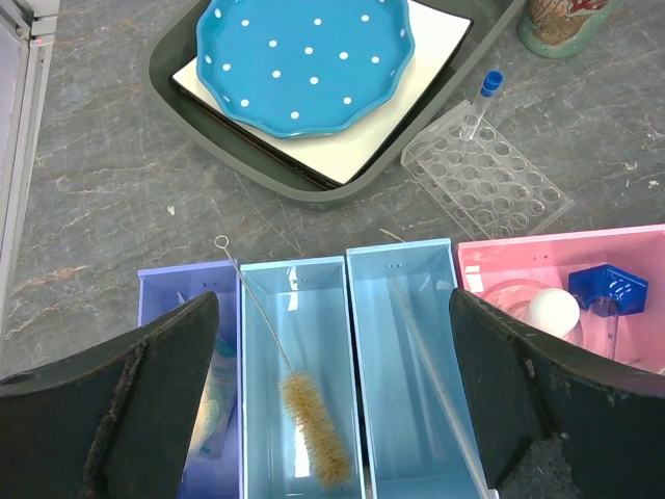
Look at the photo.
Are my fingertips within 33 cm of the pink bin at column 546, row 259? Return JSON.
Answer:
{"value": true}
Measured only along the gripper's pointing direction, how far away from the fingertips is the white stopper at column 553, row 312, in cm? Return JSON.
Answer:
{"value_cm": 3.8}
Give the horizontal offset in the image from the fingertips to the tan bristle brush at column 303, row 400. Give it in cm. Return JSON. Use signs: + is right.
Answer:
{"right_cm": -2.3}
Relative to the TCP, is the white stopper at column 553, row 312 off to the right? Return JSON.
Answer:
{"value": true}
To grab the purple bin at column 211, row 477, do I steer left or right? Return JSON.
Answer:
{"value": "left"}
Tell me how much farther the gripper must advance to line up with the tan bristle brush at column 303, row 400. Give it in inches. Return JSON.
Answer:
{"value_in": 0.9}
